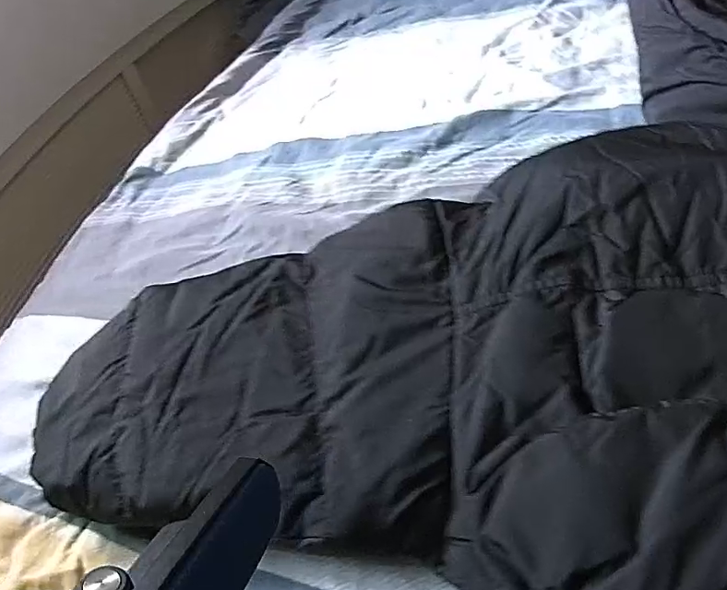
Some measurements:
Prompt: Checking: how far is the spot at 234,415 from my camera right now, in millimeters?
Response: It's 309 mm away.

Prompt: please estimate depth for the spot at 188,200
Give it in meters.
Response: About 0.64 m from the camera.

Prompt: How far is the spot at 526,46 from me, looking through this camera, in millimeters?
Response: Depth: 608 mm.

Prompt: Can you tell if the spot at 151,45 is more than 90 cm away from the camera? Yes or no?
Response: yes

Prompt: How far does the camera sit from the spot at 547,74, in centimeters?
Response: Roughly 54 cm.

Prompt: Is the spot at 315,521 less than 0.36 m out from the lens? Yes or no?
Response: yes

